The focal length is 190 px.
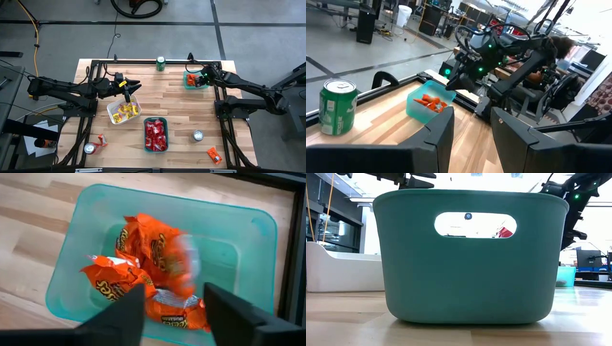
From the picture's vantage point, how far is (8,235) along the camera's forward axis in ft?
0.82

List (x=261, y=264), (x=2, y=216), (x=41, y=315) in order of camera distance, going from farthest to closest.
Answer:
(x=2, y=216)
(x=41, y=315)
(x=261, y=264)

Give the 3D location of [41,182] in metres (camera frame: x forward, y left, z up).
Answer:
(0.268, 0.160, 0.110)

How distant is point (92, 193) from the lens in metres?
0.18

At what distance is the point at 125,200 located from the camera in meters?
0.19

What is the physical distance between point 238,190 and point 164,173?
10.3 centimetres

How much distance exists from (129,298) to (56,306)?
11.0 cm

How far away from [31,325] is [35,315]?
0.46 inches

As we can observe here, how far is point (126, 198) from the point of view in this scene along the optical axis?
189mm

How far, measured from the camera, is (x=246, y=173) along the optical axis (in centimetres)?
23.9

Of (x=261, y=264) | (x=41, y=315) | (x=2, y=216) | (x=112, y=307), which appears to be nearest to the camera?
(x=112, y=307)

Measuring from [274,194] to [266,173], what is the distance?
0.03 metres

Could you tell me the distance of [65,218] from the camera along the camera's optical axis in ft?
0.82

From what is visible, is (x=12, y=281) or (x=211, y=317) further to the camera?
(x=12, y=281)

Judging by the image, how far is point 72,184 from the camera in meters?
0.26

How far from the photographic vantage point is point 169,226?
218 millimetres

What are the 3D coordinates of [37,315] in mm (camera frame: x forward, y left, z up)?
(222, 136, -66)

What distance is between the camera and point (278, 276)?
214 millimetres

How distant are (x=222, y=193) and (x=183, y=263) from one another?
127 mm

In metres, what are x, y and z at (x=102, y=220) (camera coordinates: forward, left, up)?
(0.229, 0.061, 0.048)

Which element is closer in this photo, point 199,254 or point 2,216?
point 199,254

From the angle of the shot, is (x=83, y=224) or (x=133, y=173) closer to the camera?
(x=83, y=224)

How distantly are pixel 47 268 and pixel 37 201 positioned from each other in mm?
100
